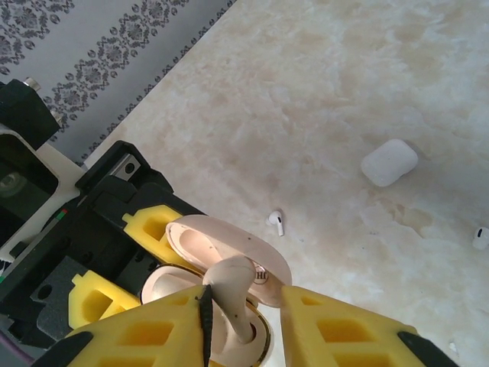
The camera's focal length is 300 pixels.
Measured against the white earbud at 276,222, the closed white case at 389,162 falls to the right in the image.
Looking at the image, the white earbud at 276,222 is positioned relative to the closed white case at 389,162 in this vertical direction: down.
